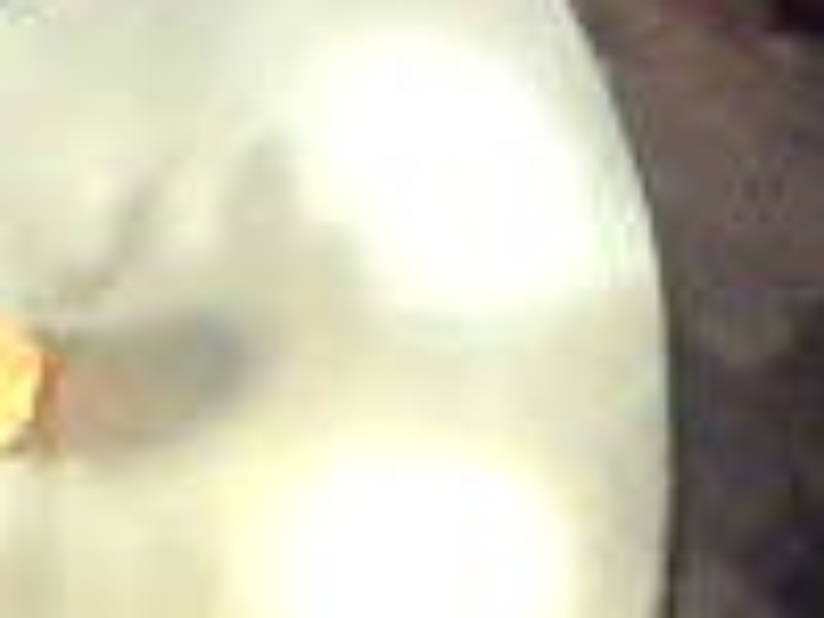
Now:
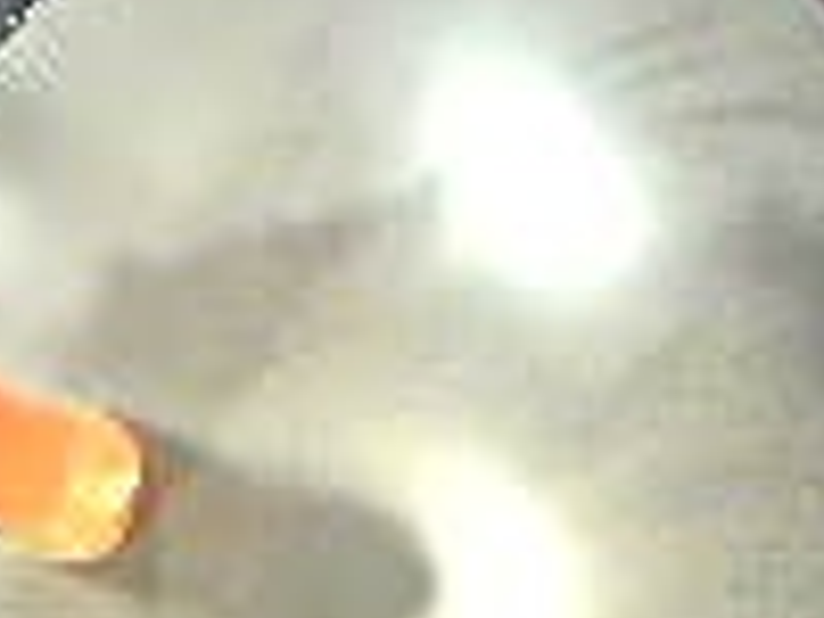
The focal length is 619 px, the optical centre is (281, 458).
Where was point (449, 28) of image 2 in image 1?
out of view
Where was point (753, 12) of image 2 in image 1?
out of view
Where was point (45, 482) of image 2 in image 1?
out of view
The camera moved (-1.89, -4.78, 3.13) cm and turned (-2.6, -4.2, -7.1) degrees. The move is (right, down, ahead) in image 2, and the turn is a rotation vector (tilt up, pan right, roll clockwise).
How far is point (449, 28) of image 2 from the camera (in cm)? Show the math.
Match in image 1: out of view, so can't triangulate
Depth ≈ 13.7 cm
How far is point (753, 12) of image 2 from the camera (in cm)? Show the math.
Match in image 1: out of view, so can't triangulate
Depth ≈ 8.5 cm
